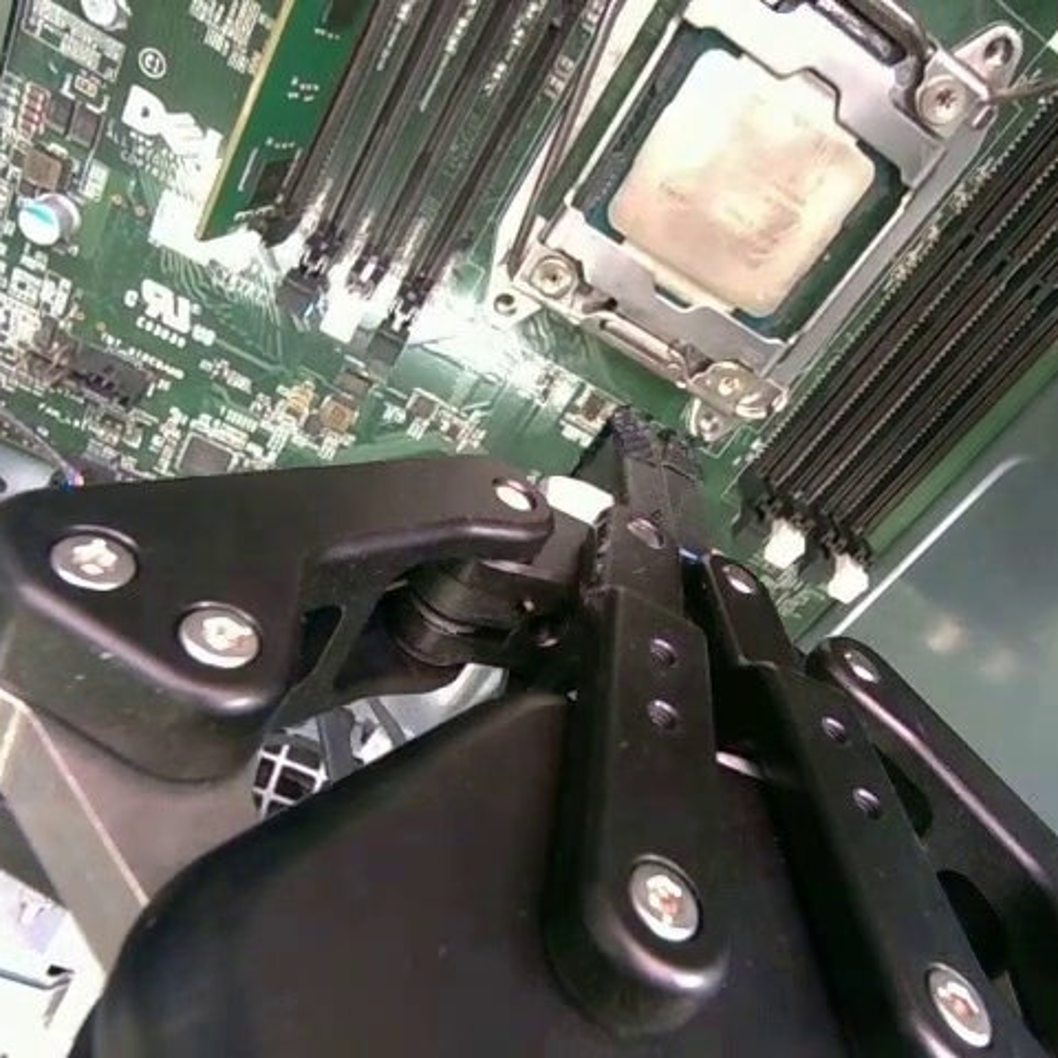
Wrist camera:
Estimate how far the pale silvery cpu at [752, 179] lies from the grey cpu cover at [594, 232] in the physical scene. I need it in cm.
3 cm
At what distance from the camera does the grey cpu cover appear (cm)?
18 cm
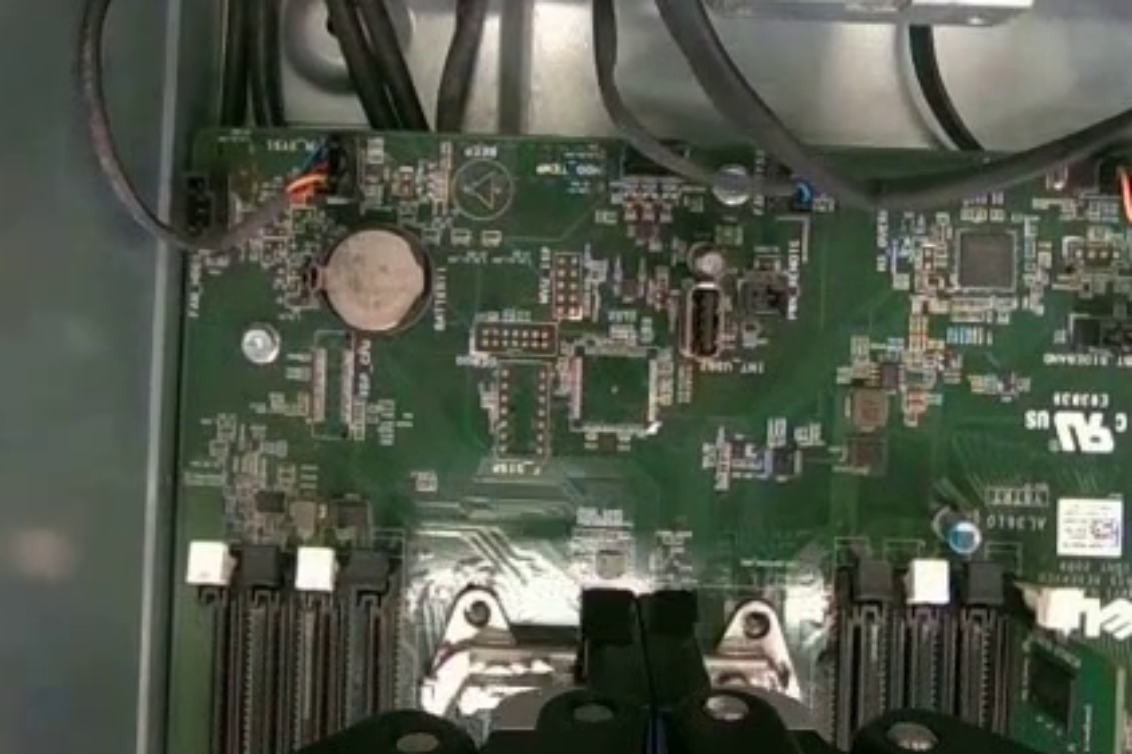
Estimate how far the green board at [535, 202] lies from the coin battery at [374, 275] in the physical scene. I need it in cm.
4 cm
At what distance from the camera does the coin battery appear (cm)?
21 cm
